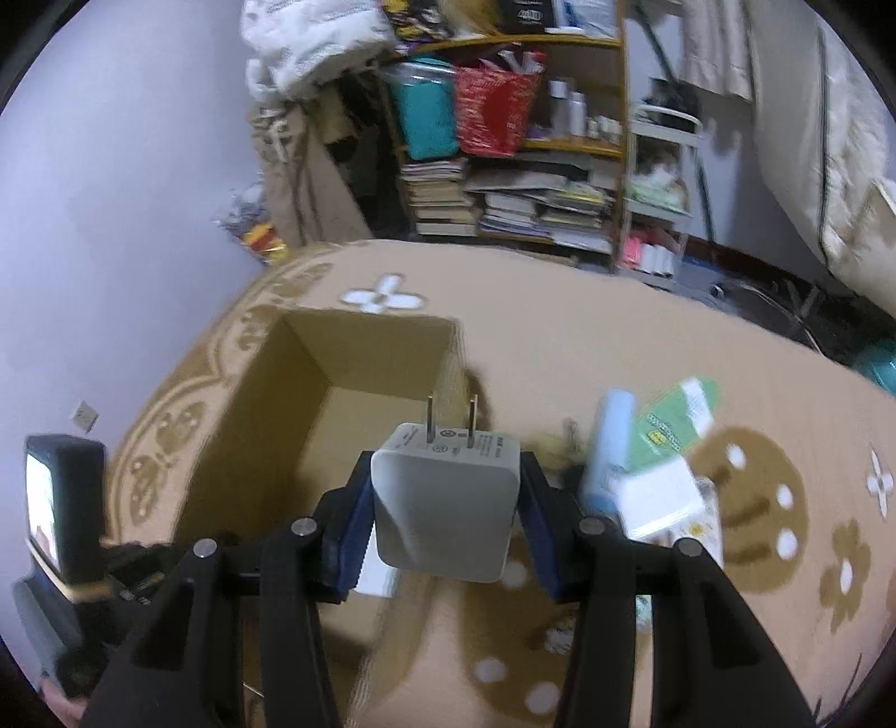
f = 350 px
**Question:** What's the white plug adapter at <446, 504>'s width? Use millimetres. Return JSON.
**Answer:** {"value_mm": 43}

